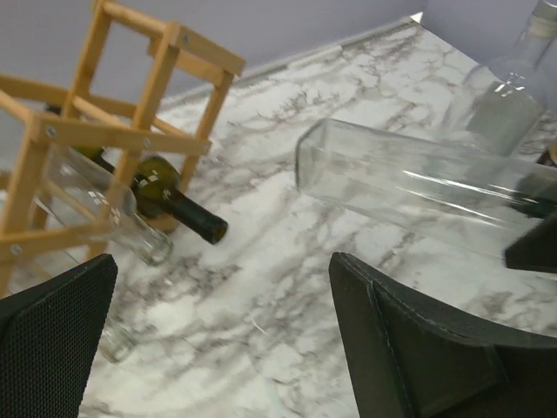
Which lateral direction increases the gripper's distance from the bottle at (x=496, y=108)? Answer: left
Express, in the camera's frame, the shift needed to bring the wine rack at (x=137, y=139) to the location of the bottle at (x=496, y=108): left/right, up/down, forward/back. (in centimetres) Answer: right 38.1 cm, then up 4.4 cm, then forward 4.4 cm
